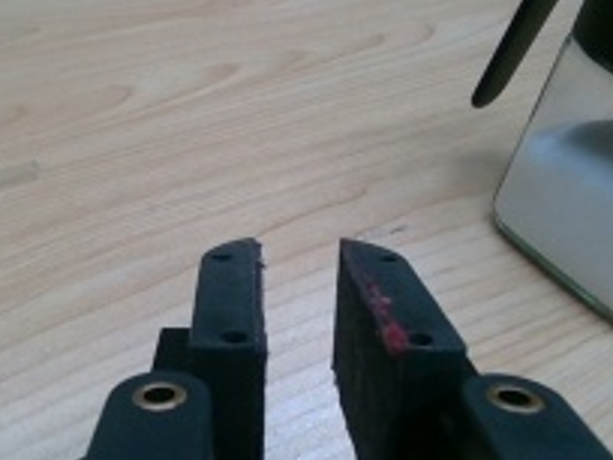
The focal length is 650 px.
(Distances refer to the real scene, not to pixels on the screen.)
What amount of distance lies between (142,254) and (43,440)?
0.066m

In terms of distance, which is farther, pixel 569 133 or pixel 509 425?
pixel 569 133

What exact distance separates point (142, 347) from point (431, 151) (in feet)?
0.469

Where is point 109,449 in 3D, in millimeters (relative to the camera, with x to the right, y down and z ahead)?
(-19, 21, 60)

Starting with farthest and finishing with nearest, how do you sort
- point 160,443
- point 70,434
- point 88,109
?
1. point 88,109
2. point 70,434
3. point 160,443

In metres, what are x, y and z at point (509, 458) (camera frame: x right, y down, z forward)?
(0.019, 0.021, 0.062)

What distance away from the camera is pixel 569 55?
0.611 feet

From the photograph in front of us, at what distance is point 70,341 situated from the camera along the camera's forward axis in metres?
0.165

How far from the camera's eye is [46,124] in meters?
0.232

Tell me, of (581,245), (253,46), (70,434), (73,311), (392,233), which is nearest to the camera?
(70,434)

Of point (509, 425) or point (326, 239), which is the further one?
point (326, 239)

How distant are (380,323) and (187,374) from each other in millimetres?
25

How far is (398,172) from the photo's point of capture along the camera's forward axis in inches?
9.65

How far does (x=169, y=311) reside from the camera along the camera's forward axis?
178 millimetres

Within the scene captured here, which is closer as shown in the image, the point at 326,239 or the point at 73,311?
the point at 73,311

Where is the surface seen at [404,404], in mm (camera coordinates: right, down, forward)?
(11, 20, 77)

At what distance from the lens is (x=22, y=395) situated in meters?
0.150

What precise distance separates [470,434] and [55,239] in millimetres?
154

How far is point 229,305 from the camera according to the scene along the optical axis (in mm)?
83

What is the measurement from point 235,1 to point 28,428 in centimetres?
25.4

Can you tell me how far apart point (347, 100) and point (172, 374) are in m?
0.221

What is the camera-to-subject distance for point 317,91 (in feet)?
0.920

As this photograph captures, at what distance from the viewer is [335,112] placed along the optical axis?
27.0 centimetres
